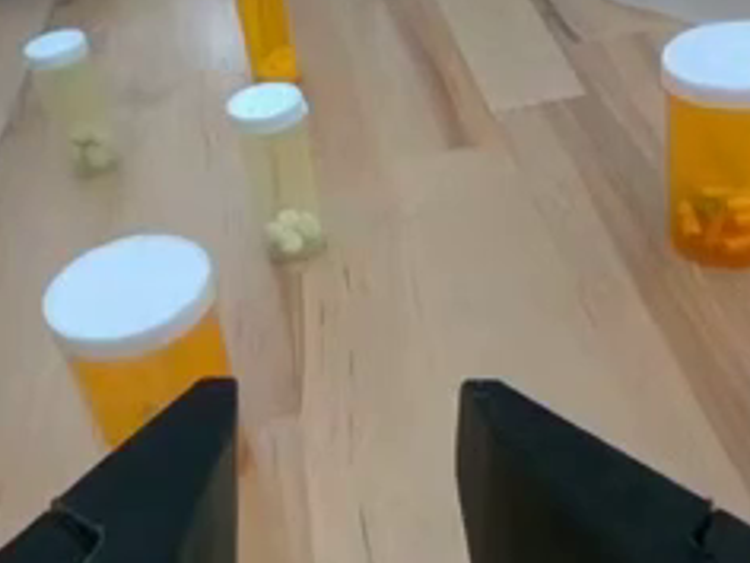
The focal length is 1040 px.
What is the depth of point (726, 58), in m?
0.308
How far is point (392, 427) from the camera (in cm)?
30.0
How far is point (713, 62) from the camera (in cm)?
30.8
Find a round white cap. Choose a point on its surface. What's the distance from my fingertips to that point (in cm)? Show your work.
Where the fingertips would meet: at (367, 415), depth ≈ 10.9 cm
Round white cap: at (265, 106), depth ≈ 34.8 cm
Forward = object depth − fingertip depth = 34.8 − 10.9 = 23.9 cm
Right of the fingertips ≈ -1.1 cm
Down from the fingertips ≈ -6.3 cm
Straight-line distance = √(forward² + right² + down²) = √(23.9² + (-1.1)² + (-6.3)²) = 24.7 cm
